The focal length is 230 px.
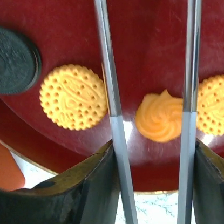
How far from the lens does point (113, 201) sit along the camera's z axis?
0.380 feet

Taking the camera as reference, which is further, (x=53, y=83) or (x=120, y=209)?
(x=120, y=209)

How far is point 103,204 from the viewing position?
0.315 feet

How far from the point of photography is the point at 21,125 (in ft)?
0.638

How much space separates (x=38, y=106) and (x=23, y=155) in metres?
0.038

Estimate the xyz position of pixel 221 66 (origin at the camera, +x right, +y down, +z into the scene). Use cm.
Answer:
(8.4, -3.5, 16.7)

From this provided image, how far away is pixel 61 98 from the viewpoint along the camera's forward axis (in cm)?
17.7

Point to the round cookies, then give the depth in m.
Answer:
(73, 96), 0.175 m

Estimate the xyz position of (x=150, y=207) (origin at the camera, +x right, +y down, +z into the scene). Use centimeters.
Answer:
(3.7, 9.3, 22.1)

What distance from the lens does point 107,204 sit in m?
0.105

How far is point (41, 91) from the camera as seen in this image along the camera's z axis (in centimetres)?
17.7

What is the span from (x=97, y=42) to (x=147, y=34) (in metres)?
0.036

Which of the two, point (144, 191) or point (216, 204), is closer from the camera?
point (216, 204)

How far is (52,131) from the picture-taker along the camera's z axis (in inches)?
7.79

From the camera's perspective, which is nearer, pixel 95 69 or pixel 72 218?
pixel 72 218

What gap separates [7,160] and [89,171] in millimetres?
140

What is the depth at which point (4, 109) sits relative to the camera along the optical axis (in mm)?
191
